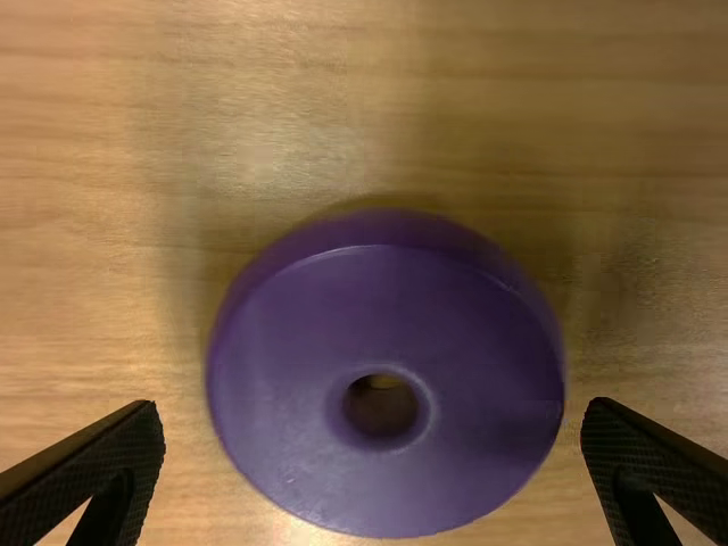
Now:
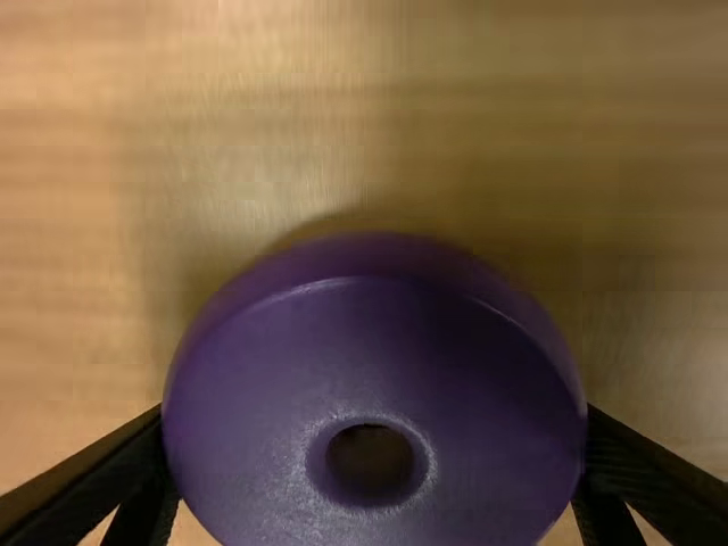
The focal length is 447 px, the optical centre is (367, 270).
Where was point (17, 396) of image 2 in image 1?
[83, 282]
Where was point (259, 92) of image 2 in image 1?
out of view
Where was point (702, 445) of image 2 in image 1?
out of view
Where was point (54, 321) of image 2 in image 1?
[120, 208]
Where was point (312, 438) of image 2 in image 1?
moved
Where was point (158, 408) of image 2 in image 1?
on the gripper
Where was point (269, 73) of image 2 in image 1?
out of view
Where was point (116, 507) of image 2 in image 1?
on the gripper
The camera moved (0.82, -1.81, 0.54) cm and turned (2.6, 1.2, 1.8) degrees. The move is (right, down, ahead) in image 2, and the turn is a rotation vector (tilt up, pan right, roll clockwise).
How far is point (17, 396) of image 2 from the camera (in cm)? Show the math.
In image 1: (83, 282)
Lens distortion: small
With the camera's turn undone = (83, 282) rotated by (-2.6, -1.2, -1.8) degrees = (70, 312)
Parallax in y = 312 − 396 = -84 px
Pixels from centre = 312 − 270 = 42 px
Depth = (focal length × move down − pixels from centre × move ahead) / parallax = (447 × (-1.81) − 42 × 0.54) / (-84) = (-809.07 − 22.68) / (-84) = -831.75 / (-84) = 9.9 cm
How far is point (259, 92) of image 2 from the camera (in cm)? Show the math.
In image 1: out of view, so can't triangulate
Depth by eye ≈ 7.6 cm
